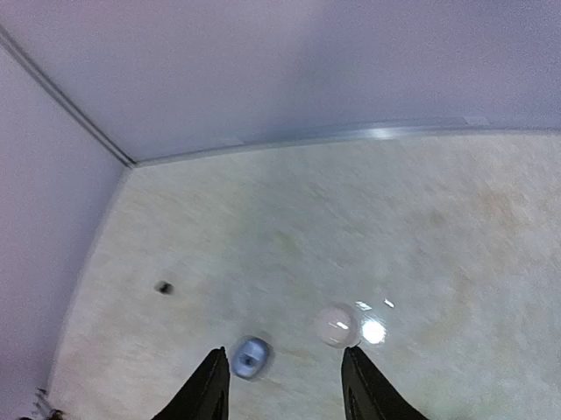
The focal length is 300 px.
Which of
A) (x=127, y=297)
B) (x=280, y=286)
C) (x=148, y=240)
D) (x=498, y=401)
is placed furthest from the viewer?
(x=148, y=240)

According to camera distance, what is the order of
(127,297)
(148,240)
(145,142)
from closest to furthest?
(127,297), (148,240), (145,142)

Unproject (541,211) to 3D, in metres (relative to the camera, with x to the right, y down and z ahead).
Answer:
(0.379, 0.003, 0.322)

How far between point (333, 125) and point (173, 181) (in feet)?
1.262

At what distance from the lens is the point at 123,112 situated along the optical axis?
0.648m

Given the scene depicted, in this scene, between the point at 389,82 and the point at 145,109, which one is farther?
the point at 145,109

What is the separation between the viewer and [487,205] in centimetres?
36.5

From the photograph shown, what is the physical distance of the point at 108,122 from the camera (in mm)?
696

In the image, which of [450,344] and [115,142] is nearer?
[450,344]

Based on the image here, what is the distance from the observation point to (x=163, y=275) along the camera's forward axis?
533 millimetres

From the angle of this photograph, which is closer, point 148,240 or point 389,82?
point 389,82

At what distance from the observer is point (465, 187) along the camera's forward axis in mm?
394

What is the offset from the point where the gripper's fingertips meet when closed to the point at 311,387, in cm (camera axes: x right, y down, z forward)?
(3.7, 17.7, 24.4)

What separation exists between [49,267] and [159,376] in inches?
17.88

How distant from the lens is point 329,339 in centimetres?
34.8

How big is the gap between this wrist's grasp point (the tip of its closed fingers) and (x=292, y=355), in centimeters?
31.3

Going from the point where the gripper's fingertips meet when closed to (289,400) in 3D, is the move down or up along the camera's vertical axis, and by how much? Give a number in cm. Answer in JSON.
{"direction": "down", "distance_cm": 19.8}

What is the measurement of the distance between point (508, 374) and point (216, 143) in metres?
0.713

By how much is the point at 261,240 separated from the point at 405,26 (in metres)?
0.404

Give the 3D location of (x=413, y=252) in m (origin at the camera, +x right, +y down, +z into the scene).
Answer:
(0.180, 0.060, 0.381)

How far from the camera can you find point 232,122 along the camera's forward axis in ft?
2.032

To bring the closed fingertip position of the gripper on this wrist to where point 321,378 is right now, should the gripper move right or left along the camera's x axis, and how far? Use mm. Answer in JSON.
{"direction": "right", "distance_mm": 50}

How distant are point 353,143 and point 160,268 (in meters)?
0.435

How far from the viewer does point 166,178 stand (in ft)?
2.262

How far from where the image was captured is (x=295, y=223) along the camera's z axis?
1.572ft

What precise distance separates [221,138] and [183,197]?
16.5 centimetres

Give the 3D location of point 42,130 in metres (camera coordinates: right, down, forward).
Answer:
(-0.618, -0.202, 0.583)
